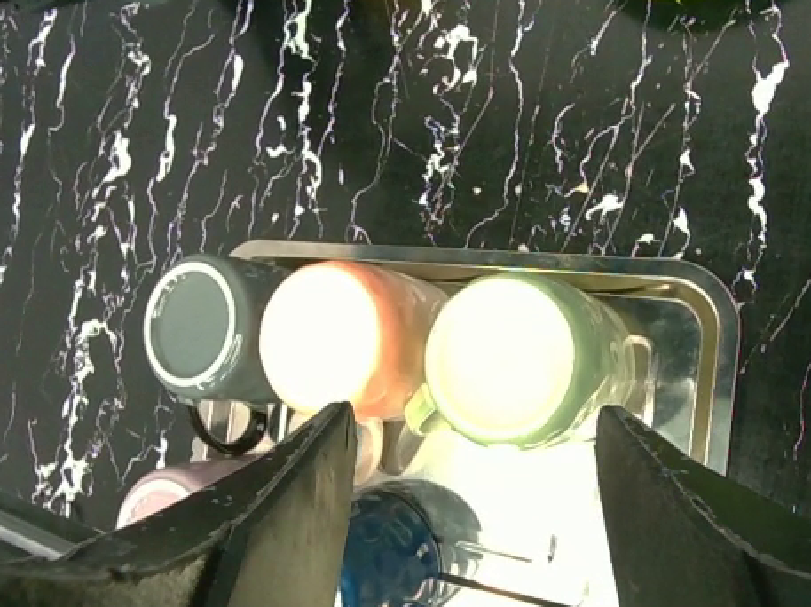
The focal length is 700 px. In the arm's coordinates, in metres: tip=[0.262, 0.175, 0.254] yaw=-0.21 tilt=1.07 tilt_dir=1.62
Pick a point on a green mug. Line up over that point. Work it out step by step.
Green mug: at (529, 355)
Going straight down, the gripper lands at: (673, 422)
Gap right in the picture ≈ -0.044 m
Gap up in the picture ≈ 0.029 m
Picture right, in the arm's axes = (cos(yaw), sin(yaw)) = (cos(-0.21), sin(-0.21)) = (0.978, -0.208)
Picture up, in the arm's axes = (-sin(yaw), cos(yaw)) = (0.208, 0.978)
Move = gap right × picture right + gap up × picture up = -0.044 × (0.978, -0.208) + 0.029 × (0.208, 0.978) = (-0.037, 0.038) m
Goal = tip + move = (0.262, 0.175) + (-0.037, 0.038) = (0.225, 0.213) m
Length of the move = √((-0.037)² + 0.038²) = 0.053 m
Lined up to begin with (within 0.02 m)? 0.053 ≥ 0.02, so no
